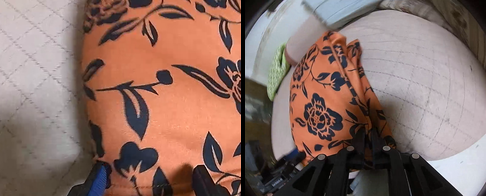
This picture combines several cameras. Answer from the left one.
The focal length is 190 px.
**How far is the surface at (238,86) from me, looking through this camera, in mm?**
139

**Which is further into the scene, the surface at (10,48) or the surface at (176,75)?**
surface at (10,48)

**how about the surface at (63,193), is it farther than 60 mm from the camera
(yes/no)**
Yes

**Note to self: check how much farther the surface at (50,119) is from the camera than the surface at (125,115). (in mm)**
45

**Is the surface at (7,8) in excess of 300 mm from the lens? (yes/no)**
No

